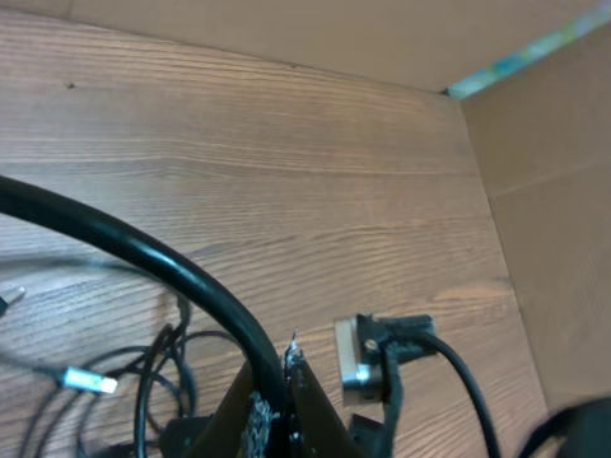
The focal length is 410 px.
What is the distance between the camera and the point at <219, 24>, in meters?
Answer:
Approx. 0.491 m.
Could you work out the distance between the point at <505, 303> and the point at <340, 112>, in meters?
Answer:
Approx. 0.479 m.
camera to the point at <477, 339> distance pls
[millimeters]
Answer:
Approx. 715 mm.
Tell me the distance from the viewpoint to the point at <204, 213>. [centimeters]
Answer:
Approx. 46.3 cm.
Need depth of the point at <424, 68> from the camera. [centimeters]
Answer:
Approx. 71.6 cm.
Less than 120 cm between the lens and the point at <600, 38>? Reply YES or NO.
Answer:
YES.
